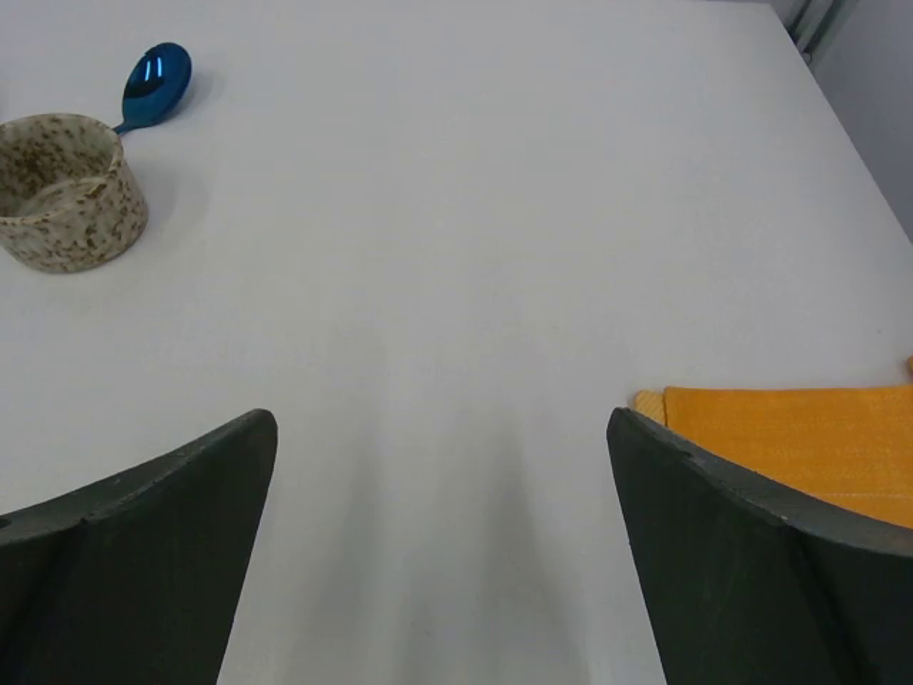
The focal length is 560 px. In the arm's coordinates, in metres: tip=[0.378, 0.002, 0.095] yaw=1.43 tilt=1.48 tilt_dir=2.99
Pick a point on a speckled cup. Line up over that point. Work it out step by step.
Speckled cup: pixel (74, 210)
Spot straight below the gripper: (437, 518)
Gap right in the picture ≈ -0.165 m
Gap up in the picture ≈ 0.124 m
Picture right, in the arm's axes = (cos(yaw), sin(yaw)) = (cos(1.43), sin(1.43)) = (0.140, 0.990)
Picture up, in the arm's axes = (-sin(yaw), cos(yaw)) = (-0.990, 0.140)
Move = gap right × picture right + gap up × picture up = -0.165 × (0.140, 0.990) + 0.124 × (-0.990, 0.140) = (-0.146, -0.146) m
Goal = tip + move = (0.378, 0.002) + (-0.146, -0.146) = (0.232, -0.144) m
Distance to move = √((-0.146)² + (-0.146)²) = 0.206 m
Lined up already (within 0.02 m)? 0.206 ≥ 0.02, so no
